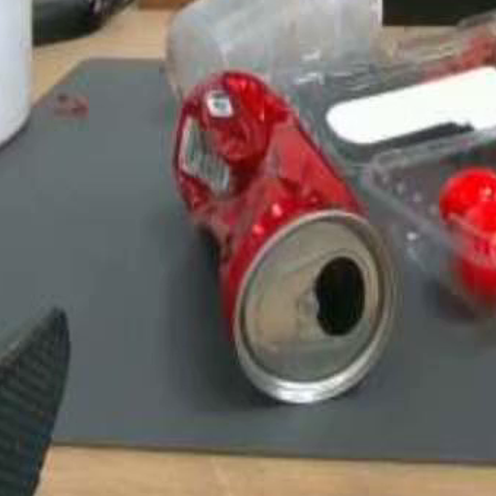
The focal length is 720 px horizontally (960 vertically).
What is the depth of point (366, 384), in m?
0.245
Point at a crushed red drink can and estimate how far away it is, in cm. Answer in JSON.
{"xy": [307, 263], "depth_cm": 22.1}
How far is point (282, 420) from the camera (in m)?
0.229
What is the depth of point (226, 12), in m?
0.433
